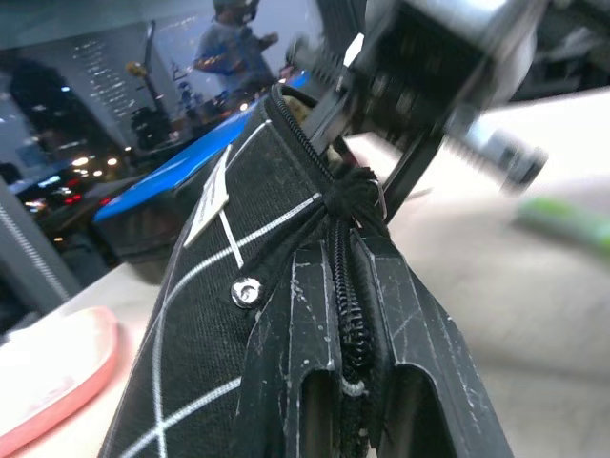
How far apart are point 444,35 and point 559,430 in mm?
173

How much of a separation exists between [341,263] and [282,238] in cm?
2.5

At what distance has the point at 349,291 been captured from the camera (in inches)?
2.91

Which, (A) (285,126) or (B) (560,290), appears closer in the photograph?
(A) (285,126)

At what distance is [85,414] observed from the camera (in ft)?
0.97

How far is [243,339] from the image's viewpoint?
0.291ft

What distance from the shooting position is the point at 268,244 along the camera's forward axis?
10.5 cm

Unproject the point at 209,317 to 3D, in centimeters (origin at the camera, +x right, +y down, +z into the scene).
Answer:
(-2.4, 2.2, 9.7)

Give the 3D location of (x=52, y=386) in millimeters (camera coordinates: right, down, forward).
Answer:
(-217, 133, 324)

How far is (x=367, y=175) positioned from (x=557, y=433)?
0.15 m

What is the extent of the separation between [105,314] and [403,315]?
1.275 feet

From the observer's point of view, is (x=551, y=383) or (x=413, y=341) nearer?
(x=413, y=341)

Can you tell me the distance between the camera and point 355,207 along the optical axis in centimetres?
11.1

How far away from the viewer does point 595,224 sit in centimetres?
26.5

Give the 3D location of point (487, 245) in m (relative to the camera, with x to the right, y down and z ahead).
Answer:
(0.147, 0.010, 0.301)

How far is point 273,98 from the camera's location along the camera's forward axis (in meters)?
0.13

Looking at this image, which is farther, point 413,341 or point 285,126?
point 285,126

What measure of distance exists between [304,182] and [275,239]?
20 mm

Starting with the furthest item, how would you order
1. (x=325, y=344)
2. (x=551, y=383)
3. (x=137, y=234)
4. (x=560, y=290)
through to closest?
1. (x=137, y=234)
2. (x=560, y=290)
3. (x=551, y=383)
4. (x=325, y=344)

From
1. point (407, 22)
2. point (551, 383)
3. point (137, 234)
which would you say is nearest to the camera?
point (407, 22)

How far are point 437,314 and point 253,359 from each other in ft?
0.11

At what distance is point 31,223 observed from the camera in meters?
0.70

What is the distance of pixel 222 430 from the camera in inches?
3.15
